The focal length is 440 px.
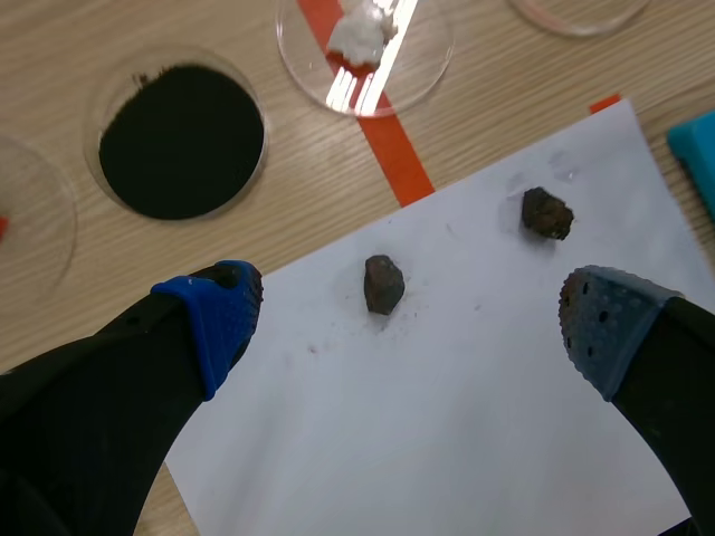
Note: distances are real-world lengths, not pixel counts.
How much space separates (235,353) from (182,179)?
13.9cm

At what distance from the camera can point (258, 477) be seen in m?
0.217

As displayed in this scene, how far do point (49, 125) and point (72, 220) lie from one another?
0.165ft

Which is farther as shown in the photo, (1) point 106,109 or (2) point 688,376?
(1) point 106,109

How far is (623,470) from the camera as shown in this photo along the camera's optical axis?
22.7cm

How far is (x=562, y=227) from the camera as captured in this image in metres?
0.214

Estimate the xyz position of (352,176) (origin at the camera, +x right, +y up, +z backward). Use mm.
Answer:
(-5, 51, -228)

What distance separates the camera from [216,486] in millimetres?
216

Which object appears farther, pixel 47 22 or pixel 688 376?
pixel 47 22

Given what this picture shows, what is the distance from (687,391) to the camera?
81 millimetres

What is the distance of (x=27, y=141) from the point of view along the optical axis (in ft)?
0.722

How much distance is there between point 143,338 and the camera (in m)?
0.078

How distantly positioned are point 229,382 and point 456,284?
125 mm

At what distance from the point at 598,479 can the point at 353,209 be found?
190 mm

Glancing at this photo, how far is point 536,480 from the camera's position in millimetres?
225

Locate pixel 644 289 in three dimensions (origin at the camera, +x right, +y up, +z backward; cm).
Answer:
(5.9, -0.3, -9.1)

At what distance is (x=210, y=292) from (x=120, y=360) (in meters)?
0.028

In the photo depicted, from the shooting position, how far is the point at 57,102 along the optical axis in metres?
0.222

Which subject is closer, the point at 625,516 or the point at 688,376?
the point at 688,376

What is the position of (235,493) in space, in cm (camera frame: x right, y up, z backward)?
(-6.3, -10.8, -21.6)

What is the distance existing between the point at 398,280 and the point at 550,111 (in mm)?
127
